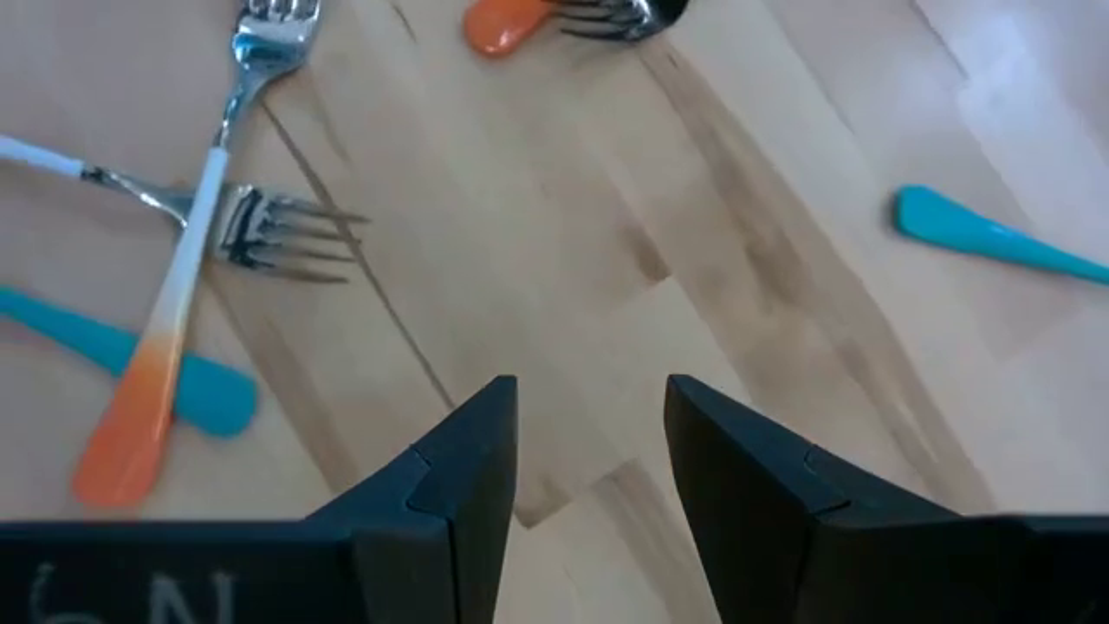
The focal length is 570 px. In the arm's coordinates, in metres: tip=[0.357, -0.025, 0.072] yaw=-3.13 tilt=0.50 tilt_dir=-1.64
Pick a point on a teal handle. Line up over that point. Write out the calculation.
Teal handle: at (217, 390)
Where the gripper would land: (573, 395)
Offset right in the image ≈ -0.110 m
Offset up in the image ≈ 0.001 m
Image right, in the arm's axes = (cos(yaw), sin(yaw)) = (cos(-3.13), sin(-3.13)) = (-1.000, -0.012)
Image up, in the arm's axes = (-sin(yaw), cos(yaw)) = (0.012, -1.000)
Move = offset right × image right + offset up × image up = -0.110 × (-1.000, -0.012) + 0.001 × (0.012, -1.000) = (0.110, 0.000) m
Goal = tip + move = (0.357, -0.025) + (0.110, 0.000) = (0.467, -0.025) m
Distance to move = √(0.110² + 0.000²) = 0.110 m
Lined up already (within 0.02 m)? 0.110 ≥ 0.02, so no
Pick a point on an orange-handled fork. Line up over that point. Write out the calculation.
Orange-handled fork: at (274, 28)
Where the gripper would land: (573, 395)
Offset right in the image ≈ -0.101 m
Offset up in the image ≈ 0.121 m
Image right, in the arm's axes = (cos(yaw), sin(yaw)) = (cos(-3.13), sin(-3.13)) = (-1.000, -0.012)
Image up, in the arm's axes = (-sin(yaw), cos(yaw)) = (0.012, -1.000)
Move = offset right × image right + offset up × image up = -0.101 × (-1.000, -0.012) + 0.121 × (0.012, -1.000) = (0.102, -0.120) m
Goal = tip + move = (0.357, -0.025) + (0.102, -0.120) = (0.459, -0.145) m
Distance to move = √(0.102² + (-0.120)²) = 0.157 m
Lined up already (within 0.02 m)? 0.157 ≥ 0.02, so no
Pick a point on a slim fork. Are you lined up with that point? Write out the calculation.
Slim fork: at (267, 219)
Where the gripper would land: (573, 395)
Offset right in the image ≈ -0.098 m
Offset up in the image ≈ 0.055 m
Image right, in the arm's axes = (cos(yaw), sin(yaw)) = (cos(-3.13), sin(-3.13)) = (-1.000, -0.012)
Image up, in the arm's axes = (-sin(yaw), cos(yaw)) = (0.012, -1.000)
Move = offset right × image right + offset up × image up = -0.098 × (-1.000, -0.012) + 0.055 × (0.012, -1.000) = (0.099, -0.054) m
Goal = tip + move = (0.357, -0.025) + (0.099, -0.054) = (0.456, -0.079) m
Distance to move = √(0.099² + (-0.054)²) = 0.113 m
Lined up (within 0.02 m)? 0.113 ≥ 0.02, so no
